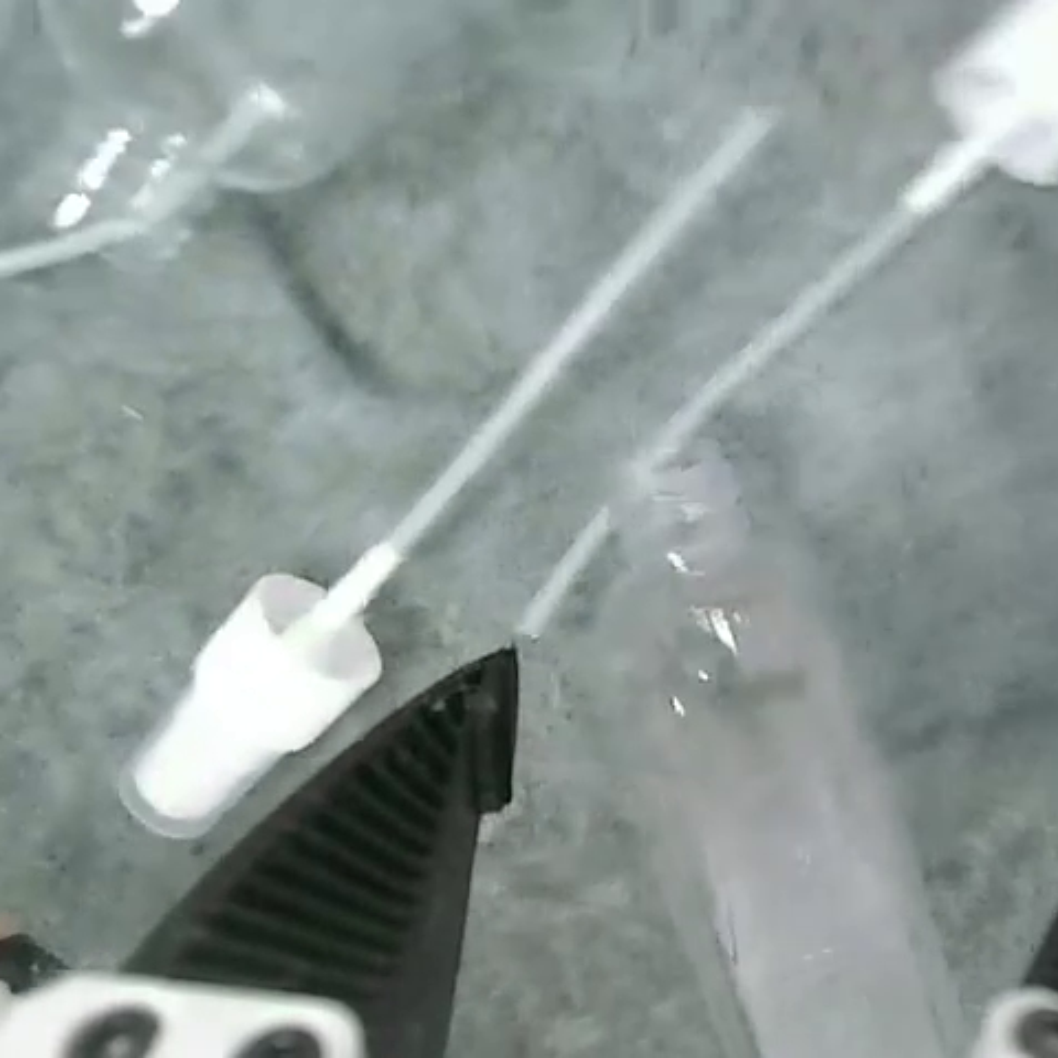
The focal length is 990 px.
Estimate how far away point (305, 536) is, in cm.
16.7
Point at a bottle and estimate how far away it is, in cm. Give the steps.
Pixel: (730, 726)
Endpoints: (637, 822), (865, 734)
Size in pixels = √((865 - 637)² + (822 - 734)²) = 244 px
Physical size ≈ 4.7 cm
Depth = focal length · physical size / size in pixels = 990 · 4.7 / 244 = 19.1 cm
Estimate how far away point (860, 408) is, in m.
0.175
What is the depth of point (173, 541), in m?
0.165
